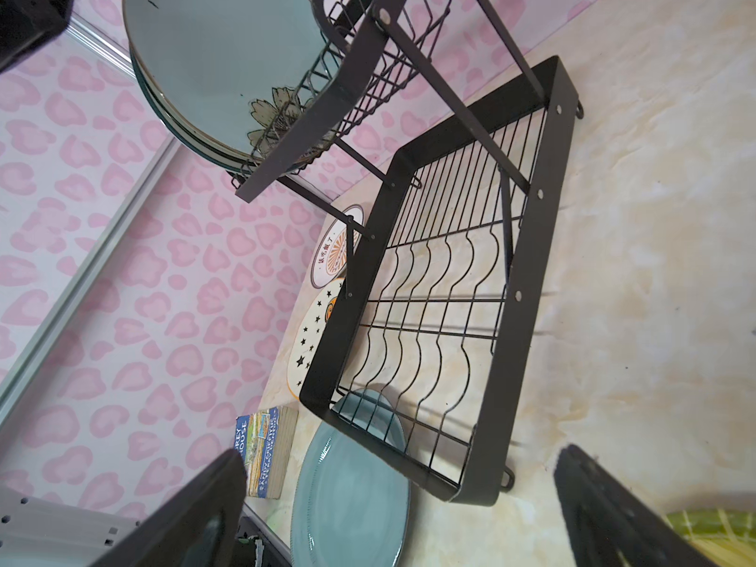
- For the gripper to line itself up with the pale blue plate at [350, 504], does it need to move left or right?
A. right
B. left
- B. left
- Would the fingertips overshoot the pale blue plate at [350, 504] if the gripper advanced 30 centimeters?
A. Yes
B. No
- A. Yes
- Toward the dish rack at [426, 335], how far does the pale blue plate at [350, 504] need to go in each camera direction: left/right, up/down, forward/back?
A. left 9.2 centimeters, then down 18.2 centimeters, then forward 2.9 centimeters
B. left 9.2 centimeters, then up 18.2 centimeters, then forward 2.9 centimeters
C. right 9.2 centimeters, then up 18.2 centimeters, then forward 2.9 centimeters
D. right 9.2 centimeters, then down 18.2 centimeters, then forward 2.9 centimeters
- C. right 9.2 centimeters, then up 18.2 centimeters, then forward 2.9 centimeters
